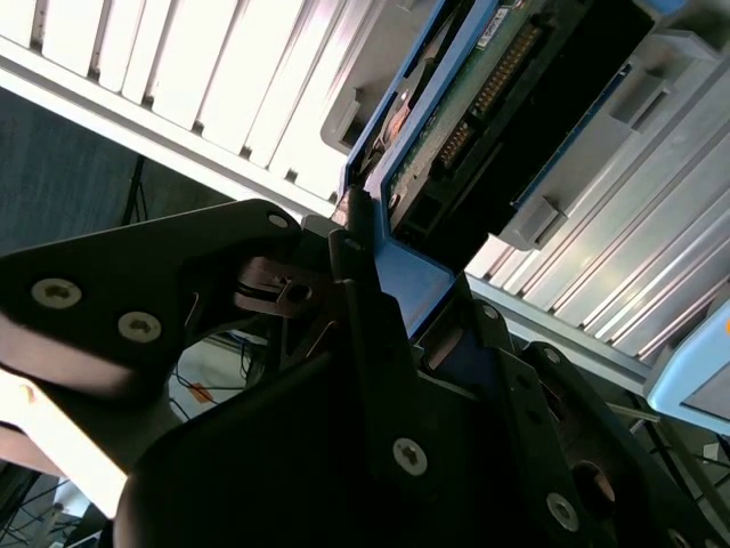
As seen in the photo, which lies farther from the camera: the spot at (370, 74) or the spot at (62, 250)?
The spot at (370, 74).
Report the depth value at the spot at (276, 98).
336 mm.
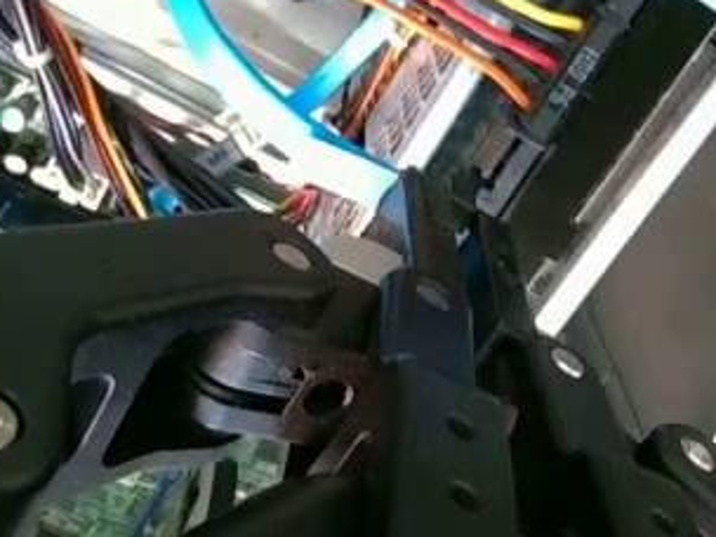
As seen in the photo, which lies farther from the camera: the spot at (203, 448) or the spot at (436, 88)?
The spot at (436, 88).
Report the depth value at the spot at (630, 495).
94 mm.
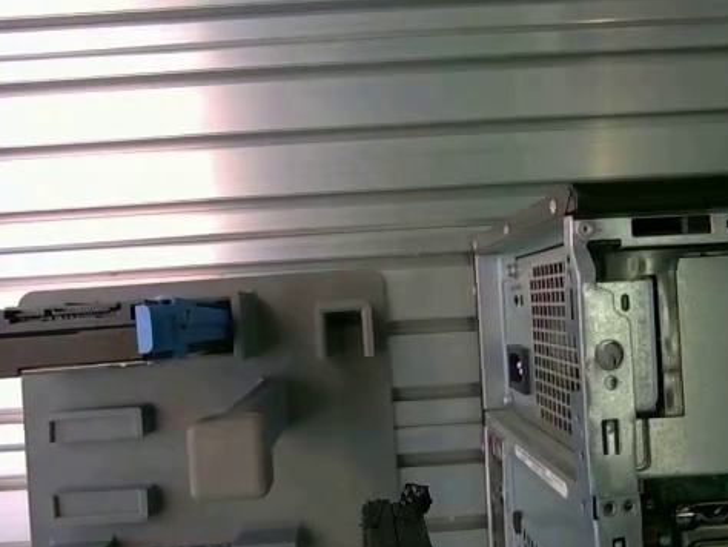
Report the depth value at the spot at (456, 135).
373 mm.
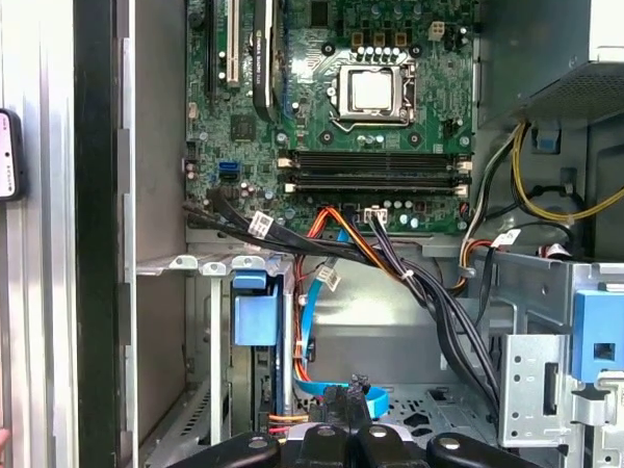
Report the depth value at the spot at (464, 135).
355 mm.
